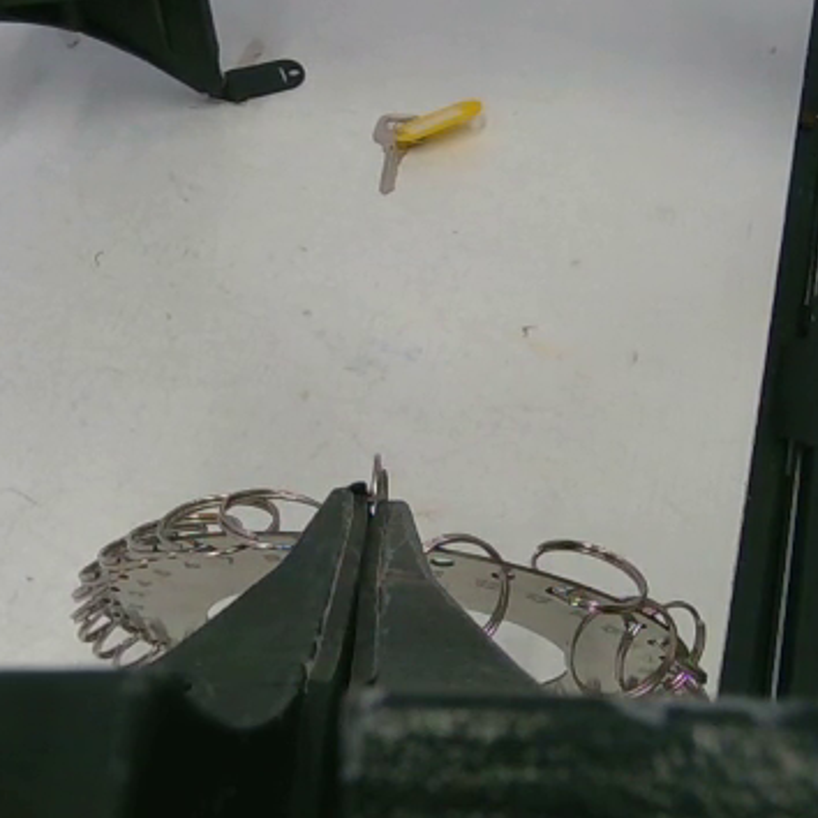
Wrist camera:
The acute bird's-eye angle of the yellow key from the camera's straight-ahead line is 67 deg.
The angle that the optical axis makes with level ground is 61 deg.
